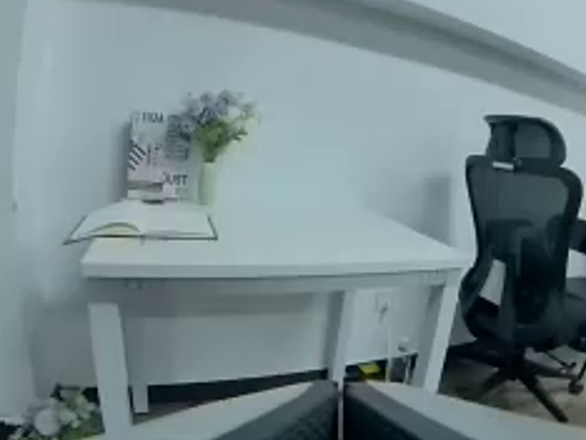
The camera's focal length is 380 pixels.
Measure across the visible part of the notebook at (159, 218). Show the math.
Real size ≈ 29.0 cm
Edges: (80, 221), (208, 217)
Size in the image = √((208 − 80)² + (221 − 217)²) = 128 px
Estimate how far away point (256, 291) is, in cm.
66.1
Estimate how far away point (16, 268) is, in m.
0.80
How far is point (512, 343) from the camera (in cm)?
121.7
